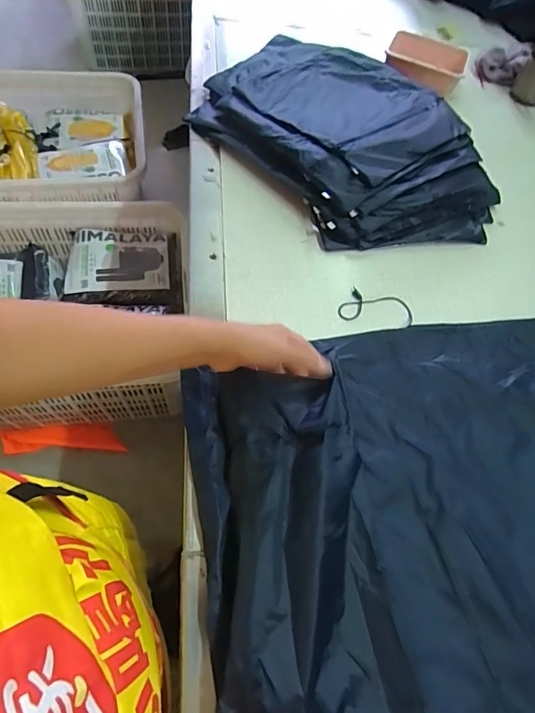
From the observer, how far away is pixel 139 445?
123.6 cm

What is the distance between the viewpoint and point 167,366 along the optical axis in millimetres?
384

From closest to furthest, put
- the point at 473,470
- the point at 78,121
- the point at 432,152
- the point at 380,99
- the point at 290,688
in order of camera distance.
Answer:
the point at 290,688, the point at 473,470, the point at 432,152, the point at 380,99, the point at 78,121

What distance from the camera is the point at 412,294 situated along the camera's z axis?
2.017 ft

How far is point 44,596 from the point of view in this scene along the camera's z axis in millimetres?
216

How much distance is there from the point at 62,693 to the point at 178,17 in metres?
2.480

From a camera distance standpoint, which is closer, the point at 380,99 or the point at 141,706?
the point at 141,706

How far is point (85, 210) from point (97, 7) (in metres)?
1.370

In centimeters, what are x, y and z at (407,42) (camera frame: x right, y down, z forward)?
(30.1, -67.3, 89.8)

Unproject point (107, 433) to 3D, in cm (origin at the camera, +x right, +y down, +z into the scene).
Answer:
(-47.0, 22.5, 122.7)

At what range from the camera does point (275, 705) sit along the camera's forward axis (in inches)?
13.10

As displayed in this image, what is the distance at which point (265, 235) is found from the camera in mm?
641

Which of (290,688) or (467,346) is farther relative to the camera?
(467,346)

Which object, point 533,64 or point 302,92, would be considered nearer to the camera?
point 302,92

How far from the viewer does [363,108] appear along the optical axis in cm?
73.6

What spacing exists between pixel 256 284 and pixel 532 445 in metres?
0.400

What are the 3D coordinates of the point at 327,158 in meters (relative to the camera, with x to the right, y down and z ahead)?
(0.090, -0.300, 0.635)

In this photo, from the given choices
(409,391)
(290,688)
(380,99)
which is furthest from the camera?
(380,99)

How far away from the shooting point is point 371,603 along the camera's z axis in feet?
1.309

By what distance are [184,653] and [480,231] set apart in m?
0.704

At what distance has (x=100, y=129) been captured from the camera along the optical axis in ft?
4.798

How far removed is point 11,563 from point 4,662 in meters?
0.043

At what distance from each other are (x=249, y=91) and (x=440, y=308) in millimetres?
507
